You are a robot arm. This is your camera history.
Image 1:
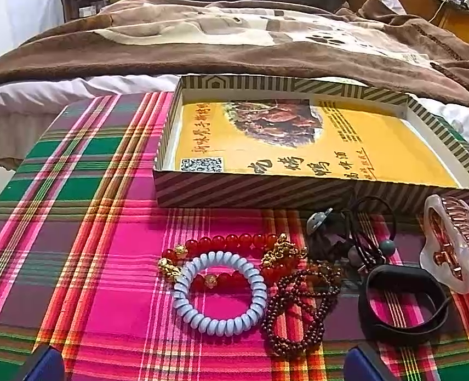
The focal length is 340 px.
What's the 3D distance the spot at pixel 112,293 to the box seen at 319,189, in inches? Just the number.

6.6

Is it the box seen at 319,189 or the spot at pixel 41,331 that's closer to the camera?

spot at pixel 41,331

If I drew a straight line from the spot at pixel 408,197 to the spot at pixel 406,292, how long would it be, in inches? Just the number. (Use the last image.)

3.4

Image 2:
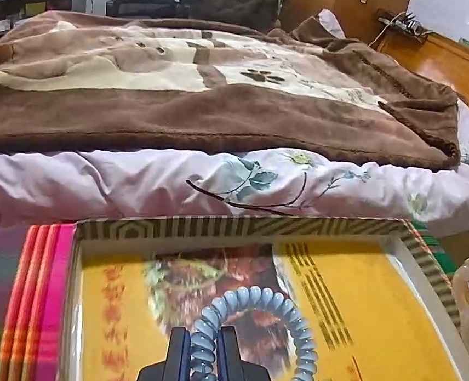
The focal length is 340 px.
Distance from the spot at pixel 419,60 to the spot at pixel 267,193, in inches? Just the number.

66.7

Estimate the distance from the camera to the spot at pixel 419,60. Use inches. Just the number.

64.0

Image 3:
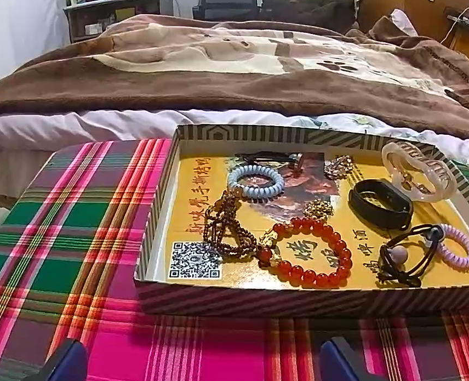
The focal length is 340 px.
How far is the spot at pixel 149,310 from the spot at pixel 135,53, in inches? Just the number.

31.8

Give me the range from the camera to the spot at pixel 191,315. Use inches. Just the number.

8.2

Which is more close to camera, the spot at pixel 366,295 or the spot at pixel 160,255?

spot at pixel 366,295

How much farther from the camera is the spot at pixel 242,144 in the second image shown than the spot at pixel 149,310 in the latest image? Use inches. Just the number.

14.6

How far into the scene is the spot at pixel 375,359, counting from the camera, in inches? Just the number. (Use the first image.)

3.5

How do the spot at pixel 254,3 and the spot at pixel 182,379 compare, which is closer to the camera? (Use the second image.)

spot at pixel 182,379

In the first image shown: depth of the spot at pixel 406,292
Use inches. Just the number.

8.1

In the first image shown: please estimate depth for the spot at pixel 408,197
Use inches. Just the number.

10.2

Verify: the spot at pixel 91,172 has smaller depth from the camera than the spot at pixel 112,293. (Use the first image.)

no

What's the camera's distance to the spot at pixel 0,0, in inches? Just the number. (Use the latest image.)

50.5

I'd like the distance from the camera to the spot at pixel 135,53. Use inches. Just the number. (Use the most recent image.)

33.0

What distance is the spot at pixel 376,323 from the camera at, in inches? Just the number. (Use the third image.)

8.2

